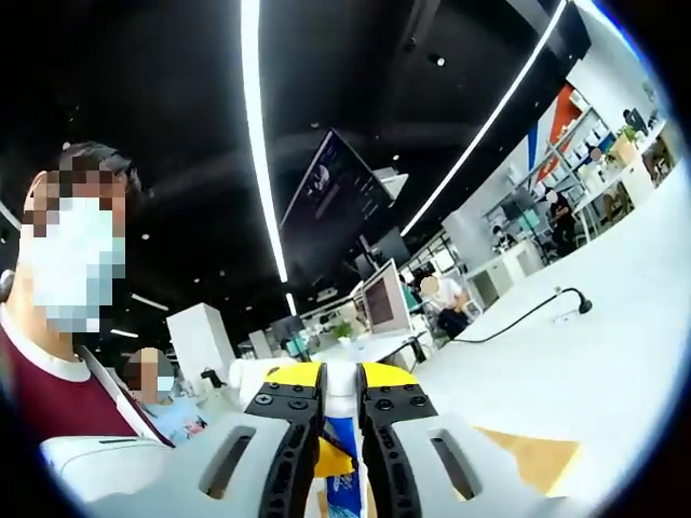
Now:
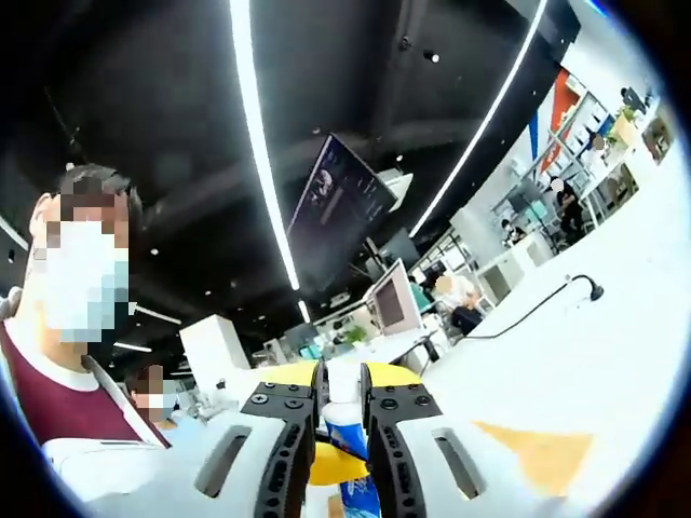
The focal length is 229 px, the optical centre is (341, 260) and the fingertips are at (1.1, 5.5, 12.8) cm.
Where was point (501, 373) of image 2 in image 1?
[484, 378]
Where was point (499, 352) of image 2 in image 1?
[485, 356]
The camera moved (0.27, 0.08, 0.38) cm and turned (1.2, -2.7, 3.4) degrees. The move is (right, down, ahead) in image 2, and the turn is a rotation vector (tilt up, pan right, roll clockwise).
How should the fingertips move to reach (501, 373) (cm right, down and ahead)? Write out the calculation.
Match in image 1: (484, 378)
Lens distortion: too large to triangulate
Depth ≈ 17.5 cm
Right of the camera ≈ 16.9 cm
Down from the camera ≈ 11.9 cm
From the fingertips = (right, down, depth) − fingertips = (16.9, 11.9, 17.5) − (1.1, 5.5, 12.8) = (15.8, 6.4, 4.7) cm
Would closing now pinch that exact spot? no
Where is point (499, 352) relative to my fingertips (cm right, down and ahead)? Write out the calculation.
Match in image 1: (485, 356)
Lens distortion: too large to triangulate
Depth ≈ 23.1 cm
Right of the camera ≈ 20.9 cm
Down from the camera ≈ 12.1 cm
From the fingertips = (right, down, depth) − fingertips = (20.9, 12.1, 23.1) − (1.1, 5.5, 12.8) = (19.8, 6.6, 10.3) cm
Would closing now pinch that exact spot? no
